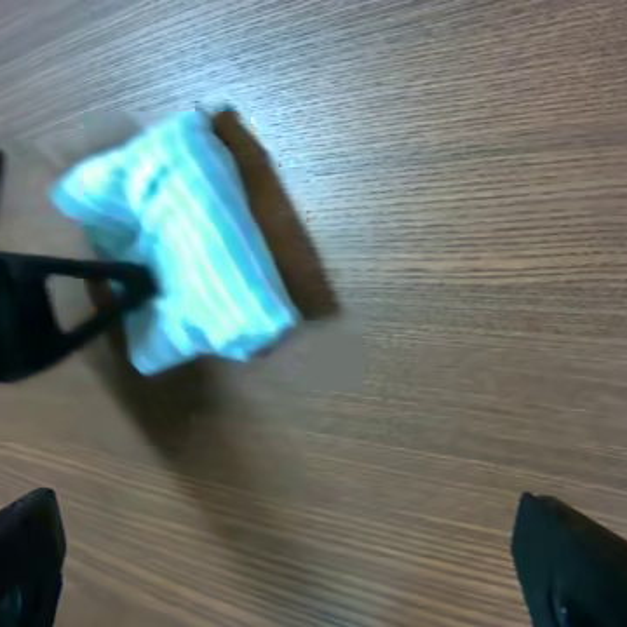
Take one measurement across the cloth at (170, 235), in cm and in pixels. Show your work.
Actual size ≈ 12.2 cm
Opposite edges: (125, 144), (231, 358)
Apparent size = √((231 − 125)² + (358 − 144)²) = 239 px
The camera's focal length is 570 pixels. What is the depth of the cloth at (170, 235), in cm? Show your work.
Depth = focal length × actual size ÷ apparent size = 570 × 12.2 ÷ 239 = 29.1 cm
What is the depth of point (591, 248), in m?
0.213
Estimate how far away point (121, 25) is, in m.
0.302
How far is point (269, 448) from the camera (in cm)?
32.5
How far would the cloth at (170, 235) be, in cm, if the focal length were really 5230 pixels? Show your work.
Depth = focal length × actual size ÷ apparent size = 5230 × 12.2 ÷ 239 = 267.0 cm
